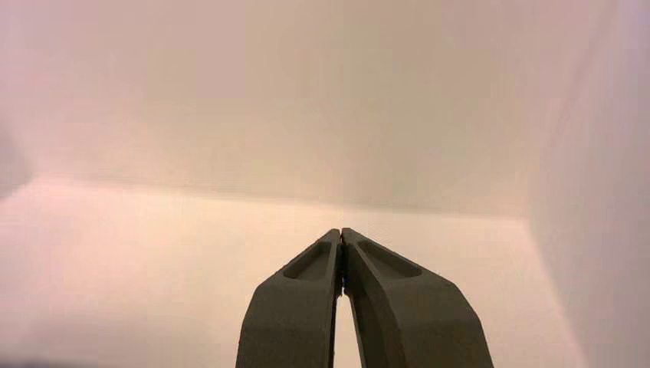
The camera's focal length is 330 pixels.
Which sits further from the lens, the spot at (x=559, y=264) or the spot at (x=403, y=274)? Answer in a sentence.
Between the spot at (x=403, y=274) and the spot at (x=559, y=264), the greater distance from the camera belongs to the spot at (x=559, y=264).

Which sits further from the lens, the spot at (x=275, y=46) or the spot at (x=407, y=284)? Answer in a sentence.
Between the spot at (x=407, y=284) and the spot at (x=275, y=46), the greater distance from the camera belongs to the spot at (x=275, y=46).

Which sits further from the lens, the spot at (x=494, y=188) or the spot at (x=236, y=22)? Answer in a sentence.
Between the spot at (x=236, y=22) and the spot at (x=494, y=188), the greater distance from the camera belongs to the spot at (x=494, y=188).

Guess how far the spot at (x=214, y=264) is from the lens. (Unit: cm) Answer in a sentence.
Along the camera's viewing axis, the spot at (x=214, y=264) is 44.2 cm out.

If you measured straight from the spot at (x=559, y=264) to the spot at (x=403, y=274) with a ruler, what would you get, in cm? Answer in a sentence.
The distance of the spot at (x=559, y=264) from the spot at (x=403, y=274) is about 39.1 cm.

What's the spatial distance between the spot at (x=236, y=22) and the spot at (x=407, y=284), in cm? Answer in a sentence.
Taking depth into account, the spot at (x=236, y=22) and the spot at (x=407, y=284) are 39.4 cm apart.

